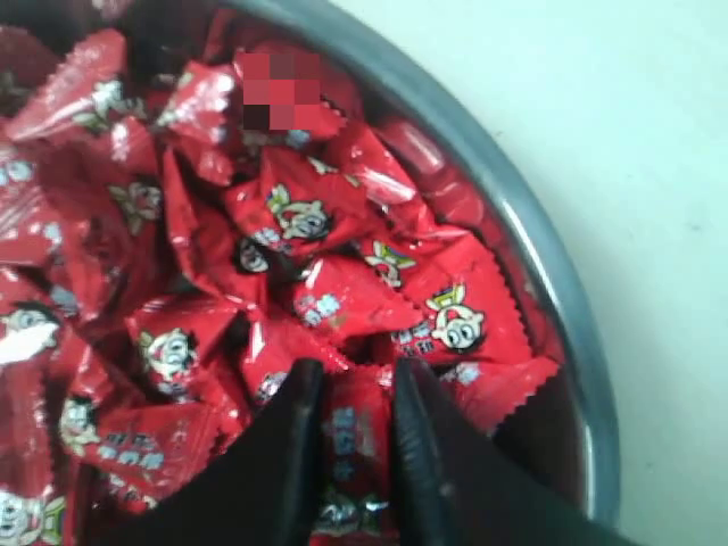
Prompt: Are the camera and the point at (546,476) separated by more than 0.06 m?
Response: yes

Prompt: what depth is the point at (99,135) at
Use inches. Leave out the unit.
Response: 4.7

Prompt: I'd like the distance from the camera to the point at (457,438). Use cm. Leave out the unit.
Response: 8.5

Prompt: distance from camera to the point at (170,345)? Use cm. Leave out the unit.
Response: 12.9

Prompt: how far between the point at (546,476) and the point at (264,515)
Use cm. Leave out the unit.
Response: 9.4

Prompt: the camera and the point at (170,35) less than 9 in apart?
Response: yes

